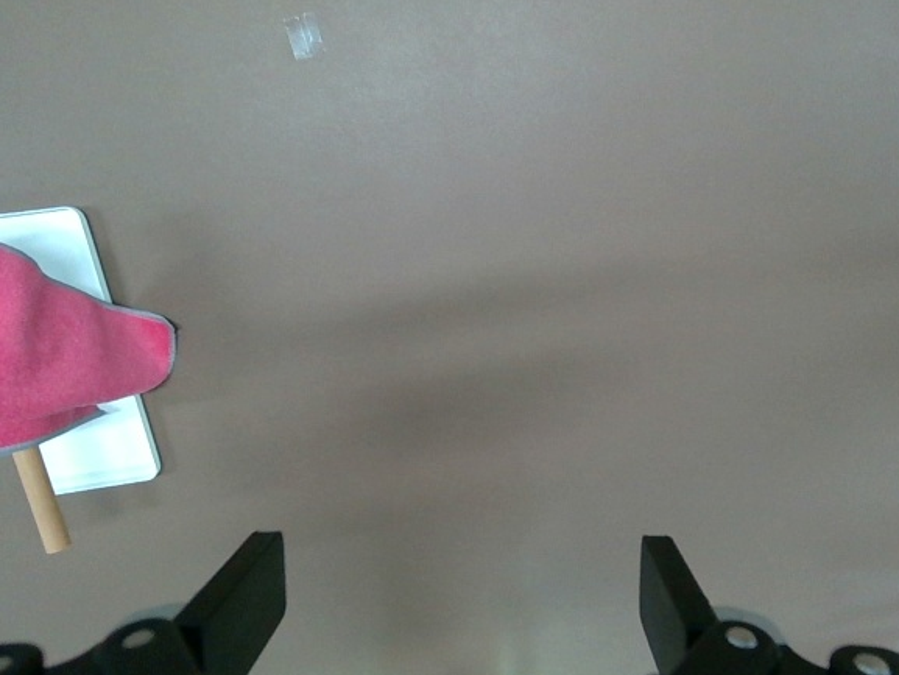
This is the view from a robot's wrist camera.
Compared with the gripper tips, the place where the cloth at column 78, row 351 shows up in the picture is higher.
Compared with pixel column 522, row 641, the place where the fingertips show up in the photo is higher.
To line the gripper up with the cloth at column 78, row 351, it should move 30 centimeters to the left and 1 centimeter up.
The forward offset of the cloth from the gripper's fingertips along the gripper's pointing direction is 27 centimeters.
